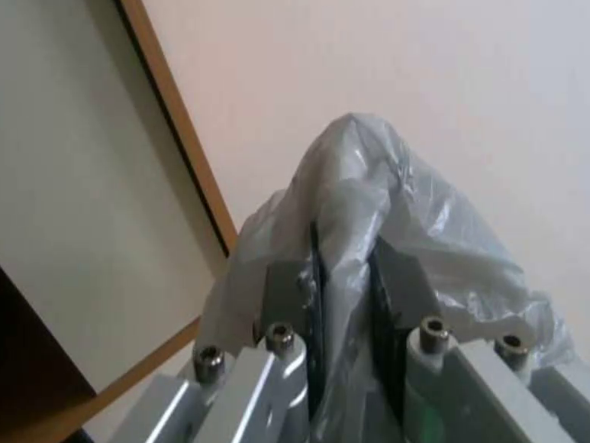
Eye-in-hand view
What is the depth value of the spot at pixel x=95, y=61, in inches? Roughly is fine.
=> about 8 in
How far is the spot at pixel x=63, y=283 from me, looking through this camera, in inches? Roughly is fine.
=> about 10 in
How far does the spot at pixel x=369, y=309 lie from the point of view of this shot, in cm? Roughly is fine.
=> about 12 cm
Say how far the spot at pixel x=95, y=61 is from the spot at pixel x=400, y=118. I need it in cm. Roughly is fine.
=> about 39 cm
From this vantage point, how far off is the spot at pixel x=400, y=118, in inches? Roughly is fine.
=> about 20 in
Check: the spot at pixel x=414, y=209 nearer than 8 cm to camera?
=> no
